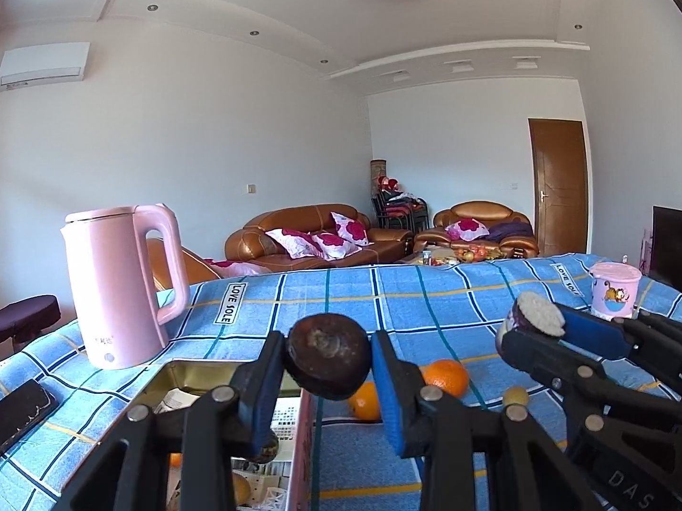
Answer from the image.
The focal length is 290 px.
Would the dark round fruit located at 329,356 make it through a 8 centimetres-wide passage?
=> Yep
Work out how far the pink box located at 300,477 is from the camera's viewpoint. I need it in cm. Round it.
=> 14
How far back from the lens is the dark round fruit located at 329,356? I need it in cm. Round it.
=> 11
